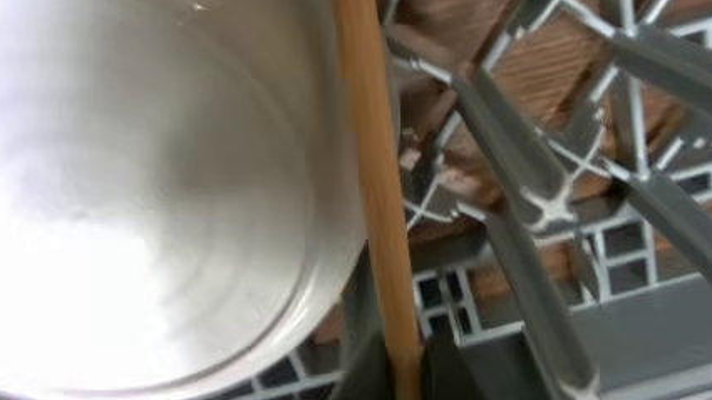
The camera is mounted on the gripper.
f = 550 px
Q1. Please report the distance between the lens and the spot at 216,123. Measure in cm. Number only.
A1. 9.0

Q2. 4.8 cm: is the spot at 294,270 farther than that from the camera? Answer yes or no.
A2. yes

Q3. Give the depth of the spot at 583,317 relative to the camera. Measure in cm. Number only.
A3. 21.2

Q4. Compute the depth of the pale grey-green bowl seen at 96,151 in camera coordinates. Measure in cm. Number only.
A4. 9.2

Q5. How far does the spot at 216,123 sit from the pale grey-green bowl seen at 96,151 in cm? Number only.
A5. 2.0

